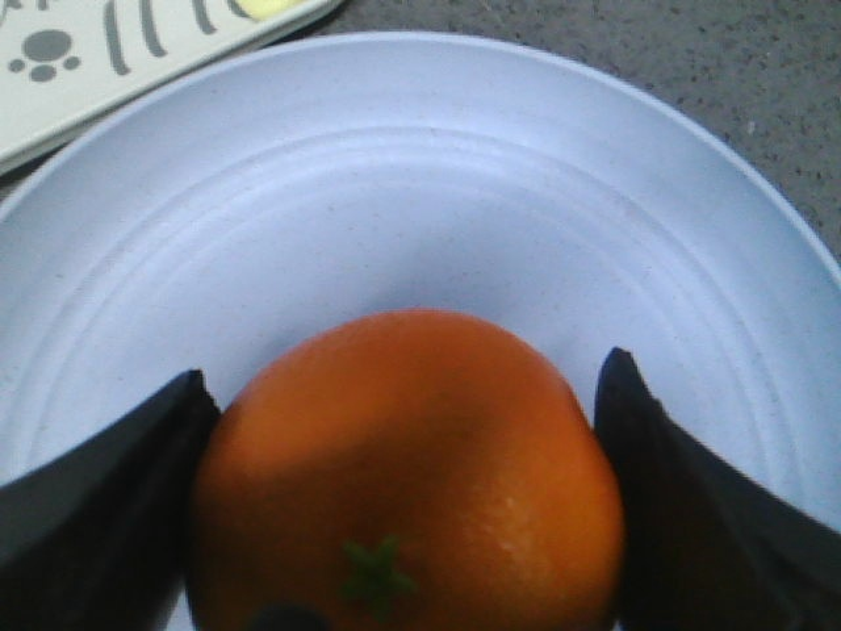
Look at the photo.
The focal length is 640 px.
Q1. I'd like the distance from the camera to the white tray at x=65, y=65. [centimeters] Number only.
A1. 19.9

